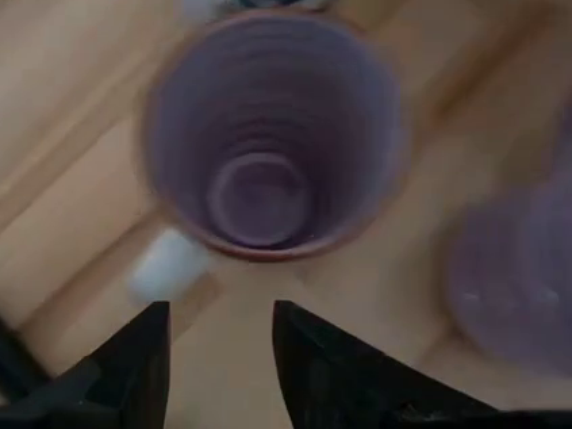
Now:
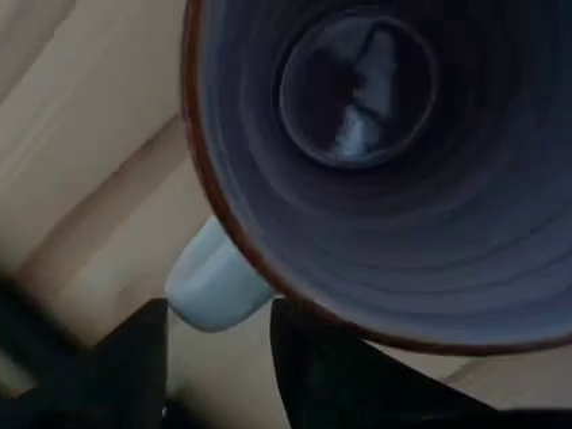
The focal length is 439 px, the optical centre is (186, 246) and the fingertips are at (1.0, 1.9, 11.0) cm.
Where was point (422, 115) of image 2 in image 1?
[303, 211]
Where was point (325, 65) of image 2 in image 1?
[244, 187]
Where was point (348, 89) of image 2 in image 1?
[256, 202]
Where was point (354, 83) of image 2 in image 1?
[260, 199]
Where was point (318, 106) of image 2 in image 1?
[240, 208]
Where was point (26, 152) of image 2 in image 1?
[45, 236]
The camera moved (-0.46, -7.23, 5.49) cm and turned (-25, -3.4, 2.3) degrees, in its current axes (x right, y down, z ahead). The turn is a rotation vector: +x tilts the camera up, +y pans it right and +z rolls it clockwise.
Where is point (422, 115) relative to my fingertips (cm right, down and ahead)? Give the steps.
In image 1: (303, 211)
Lens distortion: small
Without the rotation = (303, 211) rotated by (25, 3.4, -2.3) degrees = (346, -13)
Parallax in y = -13 - 115 = -128 px
Pixels from centre = -13 - 246 = -259 px
Depth = (focal length * move down - pixels from centre * move ahead) / parallax = (439 * (-7.23) - (-259) * 5.49) / (-128) = (-3173.97 - (-1421.91)) / (-128) = -1752.06 / (-128) = 13.7 cm
Right of the camera = (x - centre x) * depth / focal length = (422 - 186) * 13.7 / 439 = 7.4 cm
Down from the camera = (y - centre y) * depth / focal length = (115 - 246) * 13.7 / 439 = -4.1 cm
Offset = (right, down, depth) - fingertips = (7.4, -4.1, 13.7) - (1.0, 1.9, 11.0) = (6.4, -6.0, 2.7) cm
Is that point where the fingertips would close? no
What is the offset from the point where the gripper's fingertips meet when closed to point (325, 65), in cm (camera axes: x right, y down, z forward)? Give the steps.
In image 1: (244, 187)
Lens distortion: small
Without the rotation = (244, 187) rotated by (25, 3.4, -2.3) degrees = (277, -41)
Parallax in y = -41 - 65 = -106 px
Pixels from centre = -41 - 246 = -287 px
Depth = (focal length * move down - pixels from centre * move ahead) / parallax = (439 * (-7.23) - (-287) * 5.49) / (-106) = (-3173.97 - (-1575.63)) / (-106) = -1598.34 / (-106) = 15.1 cm
Right of the camera = (x - centre x) * depth / focal length = (325 - 186) * 15.1 / 439 = 4.8 cm
Down from the camera = (y - centre y) * depth / focal length = (65 - 246) * 15.1 / 439 = -6.2 cm
Offset = (right, down, depth) - fingertips = (4.8, -6.2, 15.1) - (1.0, 1.9, 11.0) = (3.8, -8.1, 4.1) cm
Is that point where the fingertips would close? no
